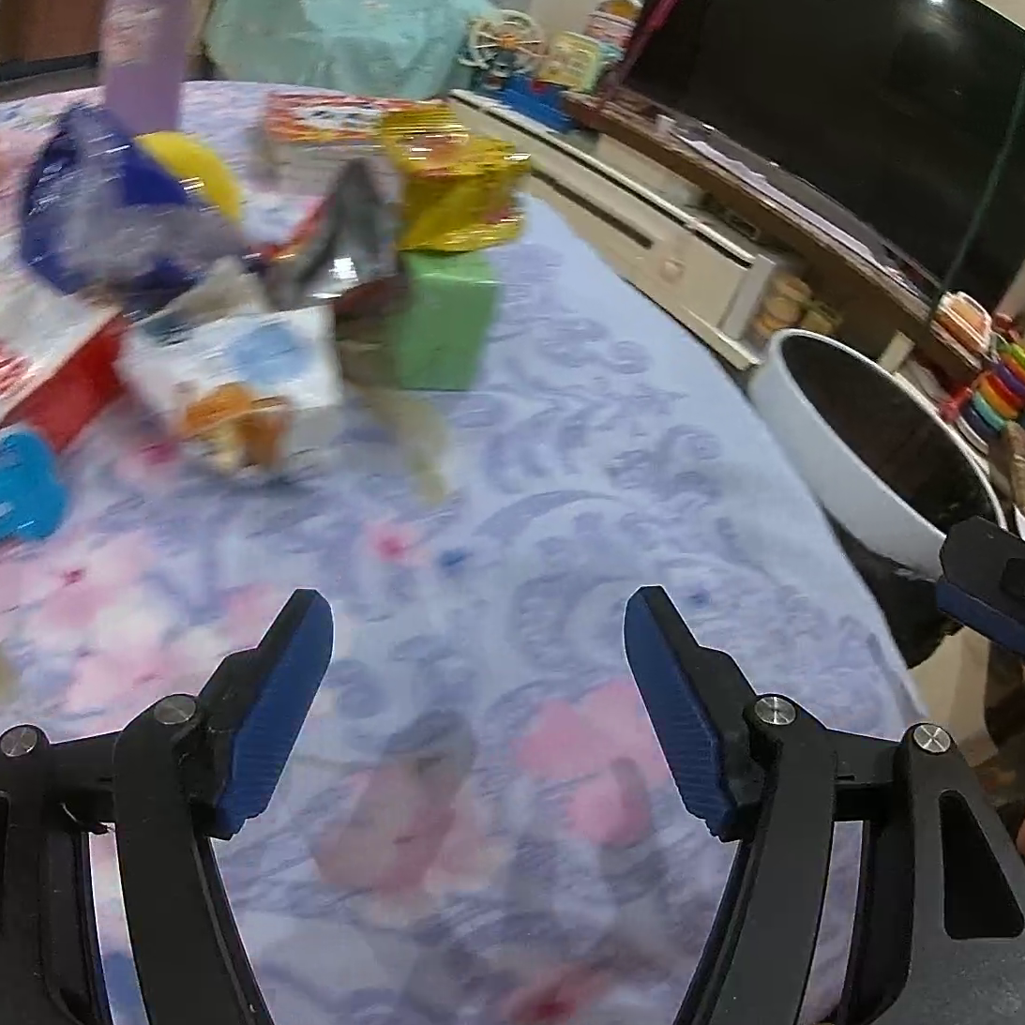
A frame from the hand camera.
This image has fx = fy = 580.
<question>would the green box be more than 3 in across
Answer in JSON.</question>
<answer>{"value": false}</answer>
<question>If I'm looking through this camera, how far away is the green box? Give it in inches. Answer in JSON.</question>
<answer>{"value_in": 8}</answer>
